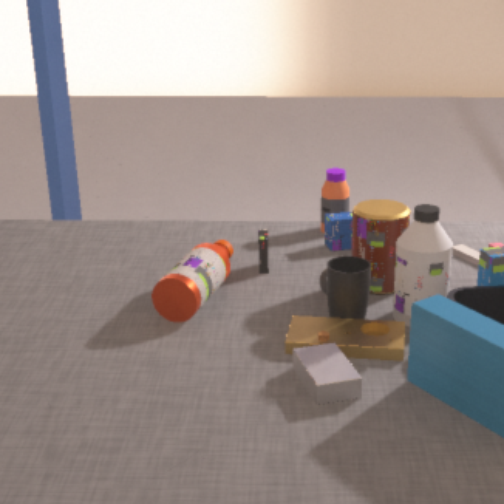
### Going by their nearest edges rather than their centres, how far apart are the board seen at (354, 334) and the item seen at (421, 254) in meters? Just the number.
0.019

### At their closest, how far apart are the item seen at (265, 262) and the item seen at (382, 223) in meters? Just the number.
0.116

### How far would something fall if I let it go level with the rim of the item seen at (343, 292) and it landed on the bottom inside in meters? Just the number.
0.063

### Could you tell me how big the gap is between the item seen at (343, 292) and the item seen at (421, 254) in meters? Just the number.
0.030

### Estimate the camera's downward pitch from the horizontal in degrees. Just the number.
22

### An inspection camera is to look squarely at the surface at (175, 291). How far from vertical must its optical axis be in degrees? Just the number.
90

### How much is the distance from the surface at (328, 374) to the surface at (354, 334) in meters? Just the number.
0.114

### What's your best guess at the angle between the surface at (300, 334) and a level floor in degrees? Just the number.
1

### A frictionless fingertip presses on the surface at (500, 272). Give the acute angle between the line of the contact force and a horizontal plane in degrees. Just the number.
0

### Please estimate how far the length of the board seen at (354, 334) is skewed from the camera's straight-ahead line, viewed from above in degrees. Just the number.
80

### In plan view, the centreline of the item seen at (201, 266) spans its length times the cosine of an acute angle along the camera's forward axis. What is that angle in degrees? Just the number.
19

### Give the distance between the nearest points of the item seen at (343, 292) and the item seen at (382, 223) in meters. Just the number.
0.045

